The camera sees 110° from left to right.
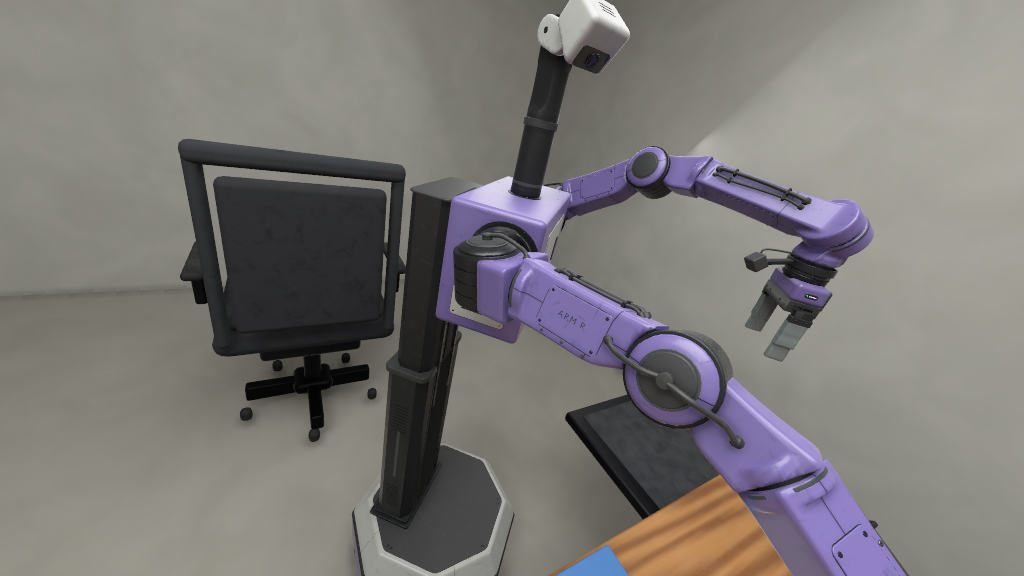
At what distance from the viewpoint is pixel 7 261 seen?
1839mm

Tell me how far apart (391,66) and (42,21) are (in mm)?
1459

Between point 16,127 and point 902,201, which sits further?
point 16,127

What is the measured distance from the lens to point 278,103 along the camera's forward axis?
6.721 feet

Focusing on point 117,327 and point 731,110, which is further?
point 117,327

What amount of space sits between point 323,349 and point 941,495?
231.5 cm

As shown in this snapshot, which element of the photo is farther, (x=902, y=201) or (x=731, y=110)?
(x=731, y=110)

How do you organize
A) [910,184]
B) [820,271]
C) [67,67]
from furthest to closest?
[67,67], [910,184], [820,271]

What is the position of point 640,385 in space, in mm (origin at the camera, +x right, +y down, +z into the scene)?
(125, 95, 348)

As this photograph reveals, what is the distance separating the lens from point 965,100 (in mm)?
1153

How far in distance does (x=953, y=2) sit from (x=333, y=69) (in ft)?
8.738

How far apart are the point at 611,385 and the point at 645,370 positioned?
6.964ft

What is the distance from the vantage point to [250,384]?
157.8 cm

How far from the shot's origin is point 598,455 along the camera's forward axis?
1068 mm

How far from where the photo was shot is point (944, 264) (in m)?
1.209

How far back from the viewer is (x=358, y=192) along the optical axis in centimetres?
110.0

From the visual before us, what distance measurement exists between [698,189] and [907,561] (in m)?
1.743

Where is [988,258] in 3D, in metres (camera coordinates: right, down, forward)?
(1.503, -0.093, 1.132)

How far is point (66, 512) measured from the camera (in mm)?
1152

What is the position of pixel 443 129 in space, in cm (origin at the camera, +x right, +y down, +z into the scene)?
(-48.7, -112.7, 255.1)

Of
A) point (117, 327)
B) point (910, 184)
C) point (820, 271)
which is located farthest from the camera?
point (117, 327)

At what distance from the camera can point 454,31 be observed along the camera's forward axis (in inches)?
90.21

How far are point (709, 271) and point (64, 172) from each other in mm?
3304
